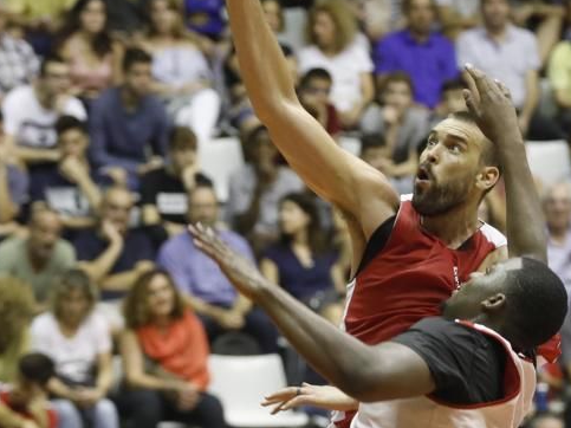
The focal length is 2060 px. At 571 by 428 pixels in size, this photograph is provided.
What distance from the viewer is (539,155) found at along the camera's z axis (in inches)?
505

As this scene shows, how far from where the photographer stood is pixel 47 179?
12.0m

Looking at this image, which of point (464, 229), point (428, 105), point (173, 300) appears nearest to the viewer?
point (464, 229)

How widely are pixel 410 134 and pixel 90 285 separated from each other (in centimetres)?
258

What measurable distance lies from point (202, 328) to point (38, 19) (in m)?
2.90

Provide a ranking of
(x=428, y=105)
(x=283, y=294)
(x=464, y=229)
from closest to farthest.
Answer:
(x=283, y=294) < (x=464, y=229) < (x=428, y=105)

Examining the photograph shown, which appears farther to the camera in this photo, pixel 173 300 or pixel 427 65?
pixel 427 65

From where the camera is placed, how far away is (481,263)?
573cm

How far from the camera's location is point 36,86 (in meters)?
12.3

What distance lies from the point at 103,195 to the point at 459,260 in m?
6.36

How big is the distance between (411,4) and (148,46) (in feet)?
5.71

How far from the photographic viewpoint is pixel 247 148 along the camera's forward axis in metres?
12.1

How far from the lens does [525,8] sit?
1422cm

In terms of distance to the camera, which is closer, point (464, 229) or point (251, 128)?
point (464, 229)

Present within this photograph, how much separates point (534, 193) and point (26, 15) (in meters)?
8.24

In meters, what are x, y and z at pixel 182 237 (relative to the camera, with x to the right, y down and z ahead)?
(-0.58, 0.13, 11.66)

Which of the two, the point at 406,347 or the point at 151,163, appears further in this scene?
the point at 151,163

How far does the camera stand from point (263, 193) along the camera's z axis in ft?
39.2

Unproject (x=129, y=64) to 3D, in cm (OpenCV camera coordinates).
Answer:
(-92, -89, 1224)

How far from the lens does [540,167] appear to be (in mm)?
12782

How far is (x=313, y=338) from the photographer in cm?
451

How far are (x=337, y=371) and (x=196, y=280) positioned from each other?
282 inches

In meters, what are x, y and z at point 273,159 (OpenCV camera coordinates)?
(-0.07, -0.32, 11.95)
